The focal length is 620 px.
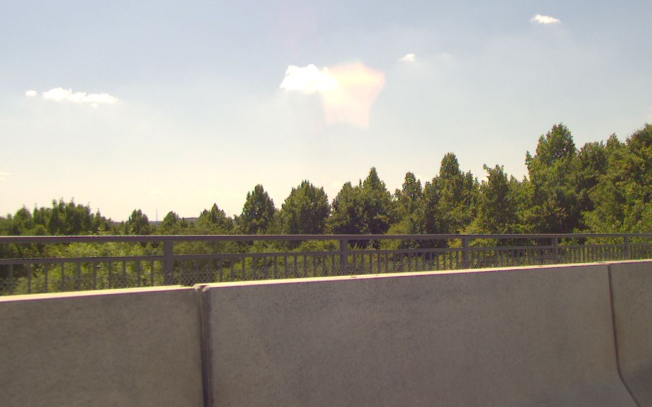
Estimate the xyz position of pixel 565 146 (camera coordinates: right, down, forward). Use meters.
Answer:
(16.28, -3.68, 42.33)

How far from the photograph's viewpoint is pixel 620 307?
15.9 feet

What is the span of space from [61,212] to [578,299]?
47.2m

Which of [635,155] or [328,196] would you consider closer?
[635,155]

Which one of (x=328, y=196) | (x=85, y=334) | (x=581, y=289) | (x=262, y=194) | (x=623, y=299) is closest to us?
(x=581, y=289)

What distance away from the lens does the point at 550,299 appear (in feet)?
13.8

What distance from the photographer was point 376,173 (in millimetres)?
61647

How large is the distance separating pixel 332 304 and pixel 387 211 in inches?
681

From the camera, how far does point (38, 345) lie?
2494 centimetres

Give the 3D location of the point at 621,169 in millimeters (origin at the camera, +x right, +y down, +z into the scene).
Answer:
(13325, -1473, 28033)

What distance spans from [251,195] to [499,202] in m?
42.8

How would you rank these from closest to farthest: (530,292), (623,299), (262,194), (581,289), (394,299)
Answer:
(530,292) < (581,289) < (623,299) < (394,299) < (262,194)

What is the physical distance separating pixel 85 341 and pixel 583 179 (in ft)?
97.5

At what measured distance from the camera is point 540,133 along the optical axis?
4331 cm

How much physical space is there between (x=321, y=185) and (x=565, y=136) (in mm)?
33591

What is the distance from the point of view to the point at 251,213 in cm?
7893

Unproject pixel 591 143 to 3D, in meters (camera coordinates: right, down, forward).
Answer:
(18.10, -3.92, 42.50)

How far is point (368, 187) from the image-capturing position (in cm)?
5973

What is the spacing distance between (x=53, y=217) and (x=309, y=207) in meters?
29.0

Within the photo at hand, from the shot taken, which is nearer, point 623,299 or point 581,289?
point 581,289

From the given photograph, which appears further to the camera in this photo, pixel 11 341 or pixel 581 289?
pixel 11 341

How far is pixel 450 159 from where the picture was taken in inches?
2060

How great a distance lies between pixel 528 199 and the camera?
40324mm
